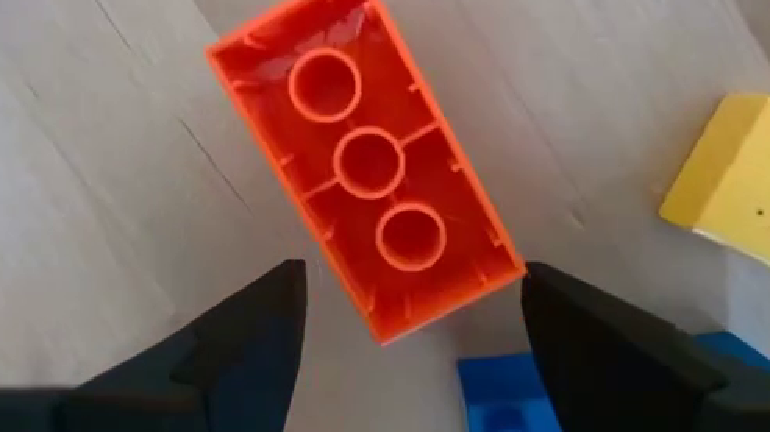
- Find the left/right offset of the blue stud near (517, 424) relative to the tips of the gripper. No need to be exact.
- 2 cm to the right
